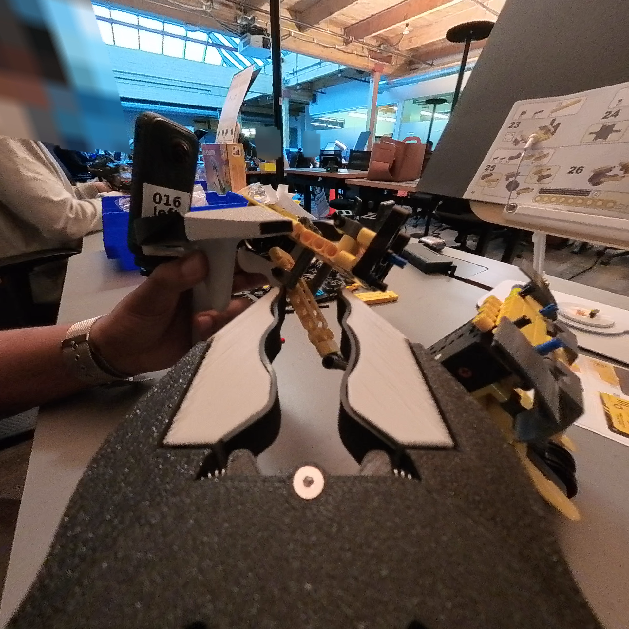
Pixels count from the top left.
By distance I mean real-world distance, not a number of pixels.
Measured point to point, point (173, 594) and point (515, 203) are 42.3 cm apart.
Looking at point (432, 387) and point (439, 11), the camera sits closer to point (432, 387).
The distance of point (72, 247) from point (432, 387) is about 107.2 cm.
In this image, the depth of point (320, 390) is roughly 25.1 cm.
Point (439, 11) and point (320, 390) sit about 754.4 cm from each other.
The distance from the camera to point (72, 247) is 79.5 cm.
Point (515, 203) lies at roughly 31.9 cm from the camera.
